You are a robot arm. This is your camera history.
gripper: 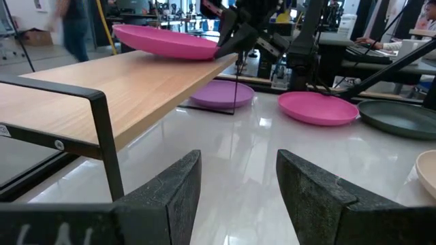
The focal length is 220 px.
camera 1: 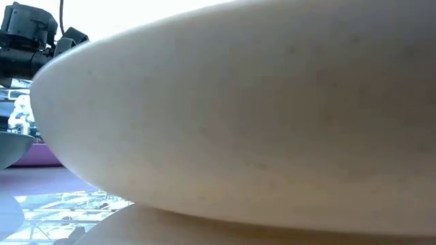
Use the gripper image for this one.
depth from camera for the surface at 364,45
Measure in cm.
123.7 cm from the camera.
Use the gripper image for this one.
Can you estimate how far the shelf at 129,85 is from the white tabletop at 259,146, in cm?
Somewhere around 26.7 cm.
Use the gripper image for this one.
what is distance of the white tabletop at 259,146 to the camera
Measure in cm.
43.1 cm.
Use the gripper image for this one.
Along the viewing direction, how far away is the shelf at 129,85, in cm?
It's about 25.6 cm away.
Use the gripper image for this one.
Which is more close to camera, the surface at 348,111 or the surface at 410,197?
The surface at 410,197, I think.
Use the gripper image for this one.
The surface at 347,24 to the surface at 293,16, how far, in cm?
Roughly 254.5 cm.
